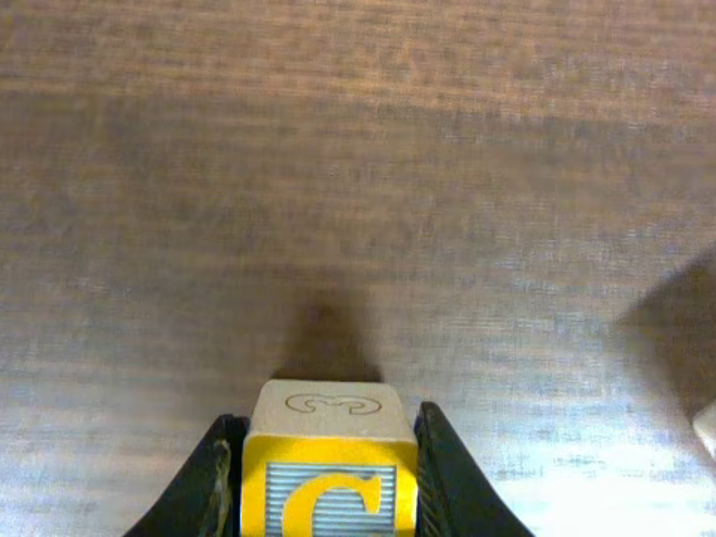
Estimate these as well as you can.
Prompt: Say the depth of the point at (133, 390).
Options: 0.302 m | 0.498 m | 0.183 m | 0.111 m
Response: 0.111 m

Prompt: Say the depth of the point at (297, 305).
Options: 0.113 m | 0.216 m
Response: 0.113 m

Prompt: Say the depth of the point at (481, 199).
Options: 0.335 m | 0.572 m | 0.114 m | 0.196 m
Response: 0.114 m

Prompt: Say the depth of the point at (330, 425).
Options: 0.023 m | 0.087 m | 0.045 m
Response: 0.087 m

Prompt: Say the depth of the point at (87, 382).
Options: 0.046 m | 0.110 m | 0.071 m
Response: 0.110 m

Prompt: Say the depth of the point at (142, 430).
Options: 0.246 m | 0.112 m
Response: 0.112 m

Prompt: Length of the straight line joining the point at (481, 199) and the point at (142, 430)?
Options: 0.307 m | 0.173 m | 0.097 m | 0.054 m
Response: 0.097 m

